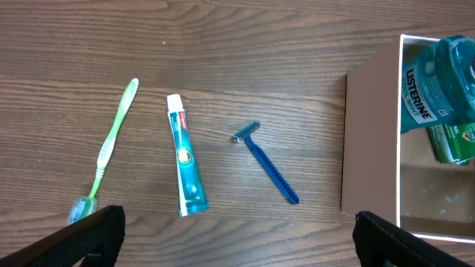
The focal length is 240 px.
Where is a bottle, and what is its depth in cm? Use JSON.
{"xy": [438, 82], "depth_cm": 20.7}
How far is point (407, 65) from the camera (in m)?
0.24
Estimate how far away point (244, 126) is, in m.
0.31
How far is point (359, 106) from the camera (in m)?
0.28
